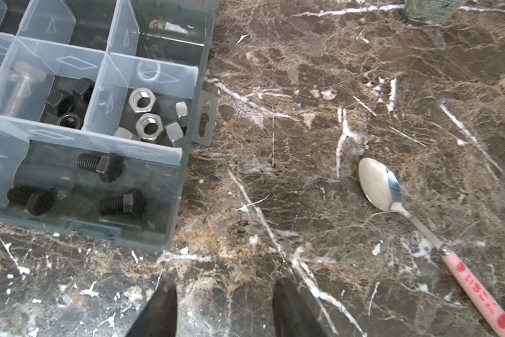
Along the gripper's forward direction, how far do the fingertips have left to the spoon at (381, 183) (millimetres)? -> I'd say 132mm.
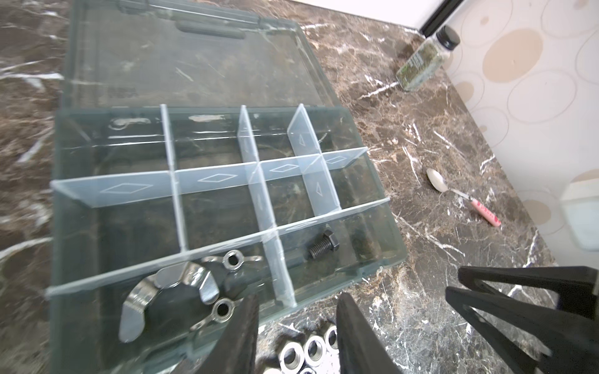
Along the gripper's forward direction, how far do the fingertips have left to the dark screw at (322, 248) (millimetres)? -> I'd say 125mm.
